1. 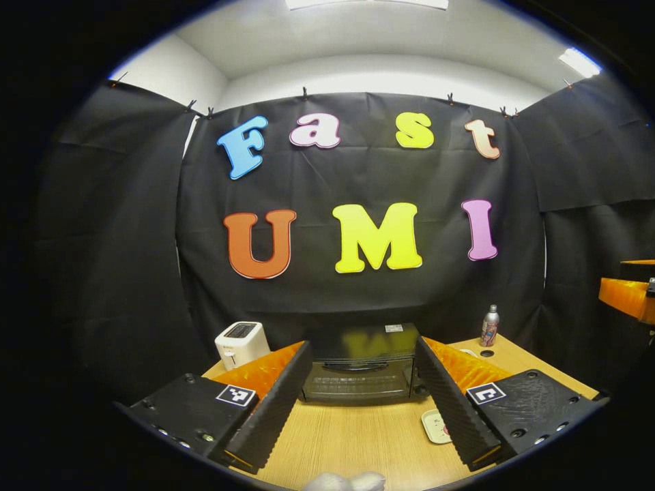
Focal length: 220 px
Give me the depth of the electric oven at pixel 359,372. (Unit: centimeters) 36.9 cm
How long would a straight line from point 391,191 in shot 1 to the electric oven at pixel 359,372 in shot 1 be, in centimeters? 70.9 cm
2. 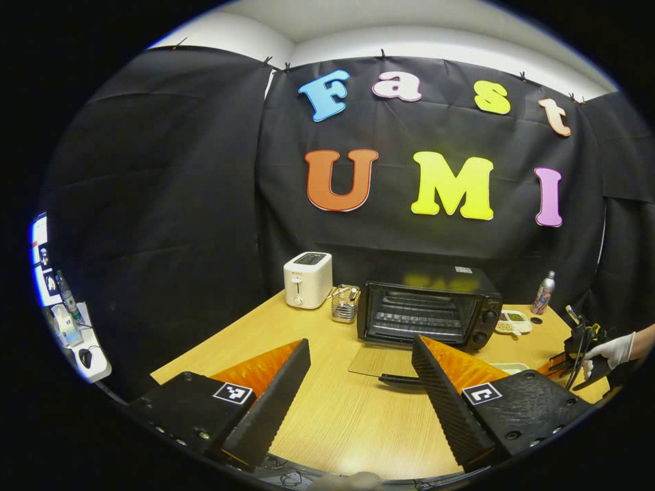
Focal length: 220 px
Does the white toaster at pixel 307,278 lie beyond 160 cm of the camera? nope
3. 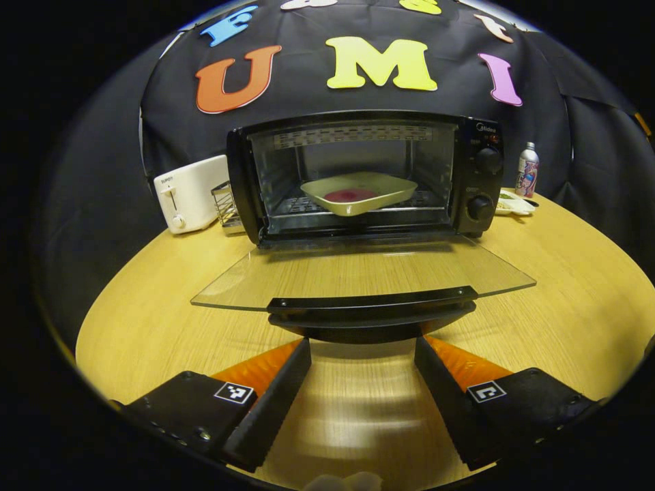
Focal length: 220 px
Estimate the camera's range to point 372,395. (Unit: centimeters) 11.3 cm
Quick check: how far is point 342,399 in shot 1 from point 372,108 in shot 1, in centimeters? 125.4 cm
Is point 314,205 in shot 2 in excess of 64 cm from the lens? yep
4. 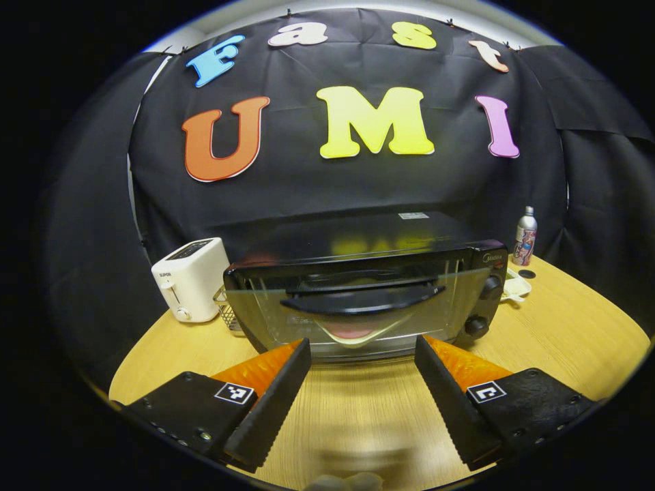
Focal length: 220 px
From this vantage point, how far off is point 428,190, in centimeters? 54.6 cm
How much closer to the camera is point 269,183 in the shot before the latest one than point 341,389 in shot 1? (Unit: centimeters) 11.4 cm
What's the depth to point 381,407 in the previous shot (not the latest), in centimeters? 10.3 cm
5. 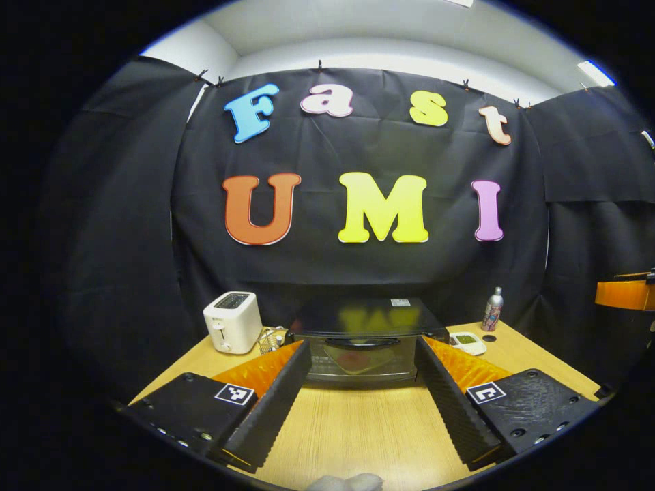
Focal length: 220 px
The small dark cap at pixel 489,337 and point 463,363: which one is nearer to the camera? point 463,363
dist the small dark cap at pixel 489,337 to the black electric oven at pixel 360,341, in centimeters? 50.0 cm
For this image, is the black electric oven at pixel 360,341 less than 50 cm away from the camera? yep
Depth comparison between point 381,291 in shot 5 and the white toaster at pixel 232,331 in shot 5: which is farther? point 381,291 in shot 5
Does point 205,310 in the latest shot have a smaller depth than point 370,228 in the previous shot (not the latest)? nope
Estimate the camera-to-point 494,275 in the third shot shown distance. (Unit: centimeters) 19.0 cm
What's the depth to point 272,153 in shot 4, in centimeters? 54.6 cm
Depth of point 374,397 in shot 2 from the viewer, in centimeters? 31.2 cm
